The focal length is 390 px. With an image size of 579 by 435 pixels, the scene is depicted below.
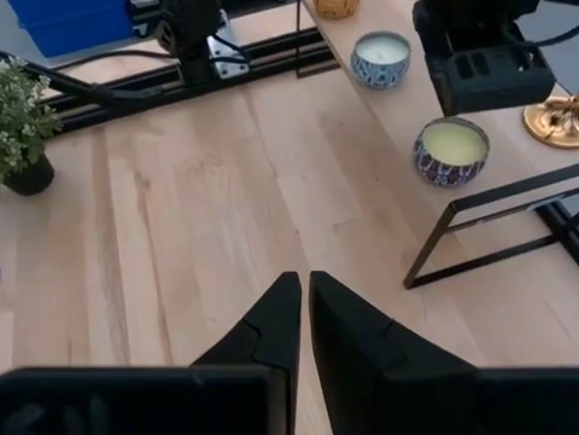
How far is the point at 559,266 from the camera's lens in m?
0.483

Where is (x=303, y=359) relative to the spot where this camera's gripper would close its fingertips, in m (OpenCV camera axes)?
(0.011, 0.139, 0.327)

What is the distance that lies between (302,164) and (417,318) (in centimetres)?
26.2

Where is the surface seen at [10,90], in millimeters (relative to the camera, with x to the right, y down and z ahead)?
(-333, -152, 441)

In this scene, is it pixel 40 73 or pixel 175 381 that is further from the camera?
pixel 40 73

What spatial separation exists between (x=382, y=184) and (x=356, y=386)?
1.663 ft

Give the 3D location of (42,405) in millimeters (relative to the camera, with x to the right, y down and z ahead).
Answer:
(-22, 17, 34)

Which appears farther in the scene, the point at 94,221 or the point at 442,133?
the point at 94,221

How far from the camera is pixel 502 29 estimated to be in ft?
0.878

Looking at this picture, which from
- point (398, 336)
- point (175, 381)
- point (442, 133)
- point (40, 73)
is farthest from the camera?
point (40, 73)

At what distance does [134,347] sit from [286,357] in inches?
17.54

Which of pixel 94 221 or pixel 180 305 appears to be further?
pixel 94 221

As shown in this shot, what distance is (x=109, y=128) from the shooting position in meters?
0.631

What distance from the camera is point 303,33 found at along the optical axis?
707 mm

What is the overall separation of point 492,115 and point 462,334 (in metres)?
0.238

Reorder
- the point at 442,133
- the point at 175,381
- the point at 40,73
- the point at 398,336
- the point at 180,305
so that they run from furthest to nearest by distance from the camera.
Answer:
the point at 40,73
the point at 180,305
the point at 442,133
the point at 398,336
the point at 175,381

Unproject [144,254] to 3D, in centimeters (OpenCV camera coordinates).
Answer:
(-19.5, 4.9, 50.8)

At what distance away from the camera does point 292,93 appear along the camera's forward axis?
0.655m

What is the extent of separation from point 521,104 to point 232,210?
371 millimetres

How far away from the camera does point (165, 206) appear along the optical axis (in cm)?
54.7

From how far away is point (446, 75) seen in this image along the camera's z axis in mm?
252

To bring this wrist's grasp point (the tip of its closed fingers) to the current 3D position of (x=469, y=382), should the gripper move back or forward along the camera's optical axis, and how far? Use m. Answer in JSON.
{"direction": "back", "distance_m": 0.073}

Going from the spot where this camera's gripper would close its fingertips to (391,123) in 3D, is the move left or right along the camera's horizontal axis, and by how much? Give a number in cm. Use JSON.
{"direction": "right", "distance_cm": 10.2}

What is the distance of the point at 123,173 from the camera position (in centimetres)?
58.1

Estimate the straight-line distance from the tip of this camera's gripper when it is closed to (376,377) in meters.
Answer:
0.053

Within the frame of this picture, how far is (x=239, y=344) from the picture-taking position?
0.063m

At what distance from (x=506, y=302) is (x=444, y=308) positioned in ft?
0.232
